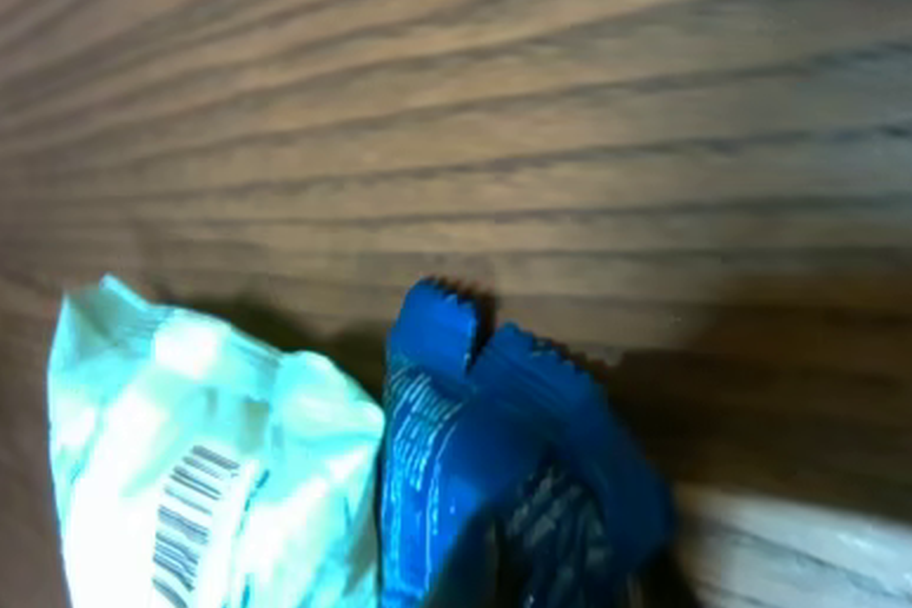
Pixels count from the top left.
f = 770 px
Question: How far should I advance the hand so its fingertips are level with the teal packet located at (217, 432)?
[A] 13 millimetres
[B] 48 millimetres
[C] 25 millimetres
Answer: [C]

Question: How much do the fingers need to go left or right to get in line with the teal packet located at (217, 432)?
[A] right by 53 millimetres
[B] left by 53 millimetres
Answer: [B]

